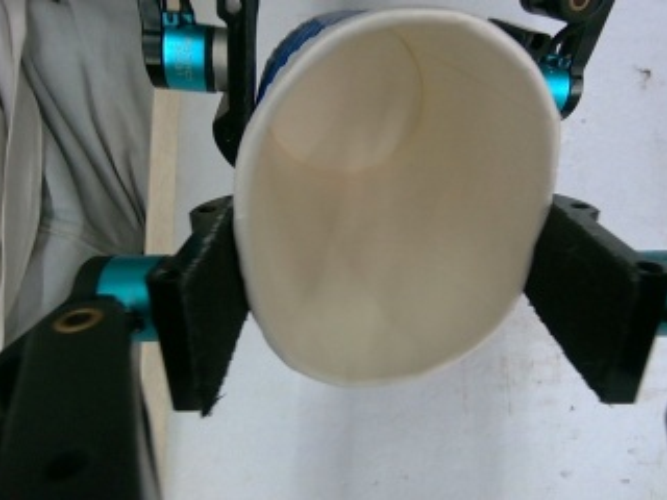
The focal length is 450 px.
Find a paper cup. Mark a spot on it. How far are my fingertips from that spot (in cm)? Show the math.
Where the fingertips would meet: pixel (388, 275), depth ≈ 11.2 cm
Paper cup: pixel (397, 163), depth ≈ 14.5 cm
Forward = object depth - fingertip depth = 14.5 - 11.2 = 3.3 cm
Right of the fingertips ≈ 0.5 cm
Down from the fingertips ≈ -3.4 cm
Total distance = √(forward² + right² + down²) = √(3.3² + 0.5² + (-3.4)²) = 4.8 cm
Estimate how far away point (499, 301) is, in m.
0.105
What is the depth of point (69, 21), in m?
0.314
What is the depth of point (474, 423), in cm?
22.3
